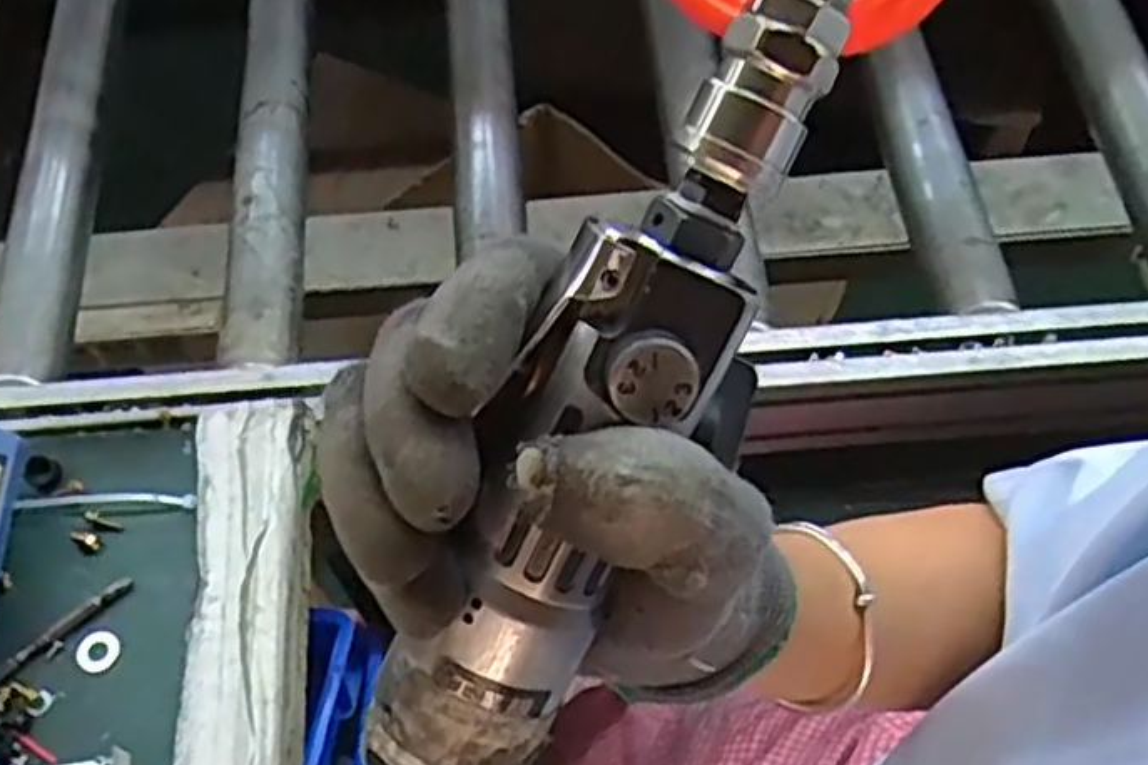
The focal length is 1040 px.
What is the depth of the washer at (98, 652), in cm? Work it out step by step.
Endpoints: (74, 652), (121, 652)
Physical size ≈ 2.3 cm
Size in pixels = 121 - 74 = 47 px
Depth = focal length · physical size / size in pixels = 1040 · 2.3 / 47 = 50.9 cm
